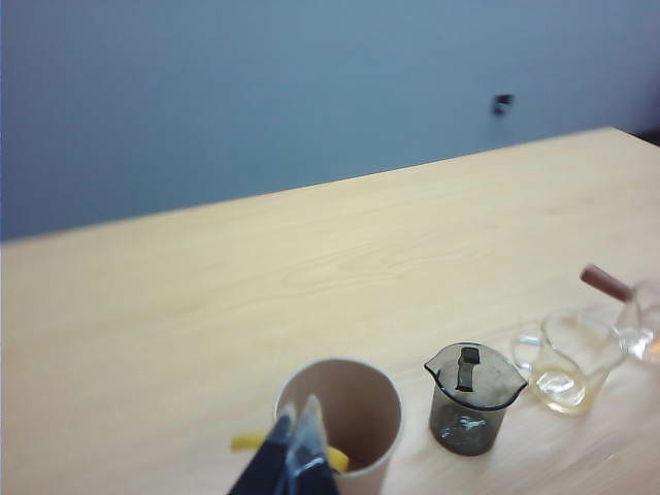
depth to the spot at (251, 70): 135 cm.
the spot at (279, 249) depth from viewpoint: 55 cm.
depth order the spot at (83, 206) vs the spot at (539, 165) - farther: The spot at (83, 206).
